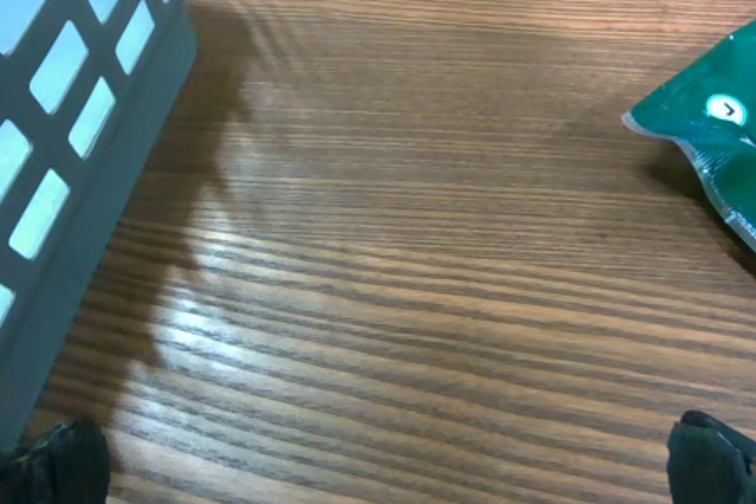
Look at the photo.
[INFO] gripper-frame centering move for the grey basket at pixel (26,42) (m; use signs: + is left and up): [+0.093, +0.059]
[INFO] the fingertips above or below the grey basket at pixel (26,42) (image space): below
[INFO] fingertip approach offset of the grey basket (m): 0.078
